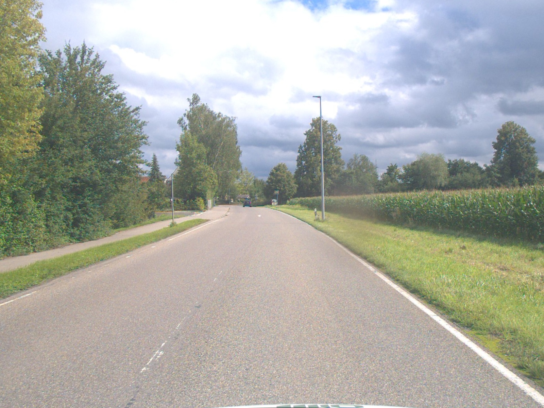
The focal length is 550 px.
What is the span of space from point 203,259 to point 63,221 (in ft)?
44.0

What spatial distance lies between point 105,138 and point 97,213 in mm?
3745

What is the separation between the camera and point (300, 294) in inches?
343

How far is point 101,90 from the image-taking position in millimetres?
28297

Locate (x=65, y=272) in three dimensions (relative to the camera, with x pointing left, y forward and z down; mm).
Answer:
(4436, 11964, 1401)

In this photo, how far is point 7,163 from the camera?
21044mm

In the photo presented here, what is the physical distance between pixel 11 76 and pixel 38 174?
5042mm

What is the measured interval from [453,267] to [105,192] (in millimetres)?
21089

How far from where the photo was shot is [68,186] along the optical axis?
2557cm

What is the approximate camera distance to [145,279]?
10.5 meters

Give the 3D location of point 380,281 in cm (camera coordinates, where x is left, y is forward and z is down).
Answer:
(-200, 1012, 136)

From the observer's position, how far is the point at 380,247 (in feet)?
51.7

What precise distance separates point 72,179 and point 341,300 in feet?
73.9

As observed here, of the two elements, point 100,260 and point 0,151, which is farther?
point 0,151

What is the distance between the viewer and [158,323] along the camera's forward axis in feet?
22.3

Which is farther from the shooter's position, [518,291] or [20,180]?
[20,180]

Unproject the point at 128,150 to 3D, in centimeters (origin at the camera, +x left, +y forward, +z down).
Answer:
(745, 2884, -264)

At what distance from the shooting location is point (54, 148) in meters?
25.2

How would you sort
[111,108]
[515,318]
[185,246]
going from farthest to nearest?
[111,108] → [185,246] → [515,318]

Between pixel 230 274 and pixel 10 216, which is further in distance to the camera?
pixel 10 216

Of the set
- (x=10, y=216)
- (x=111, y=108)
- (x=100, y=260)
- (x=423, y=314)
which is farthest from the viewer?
(x=111, y=108)

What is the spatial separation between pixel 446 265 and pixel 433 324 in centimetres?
514

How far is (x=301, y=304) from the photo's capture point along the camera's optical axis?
7885 millimetres
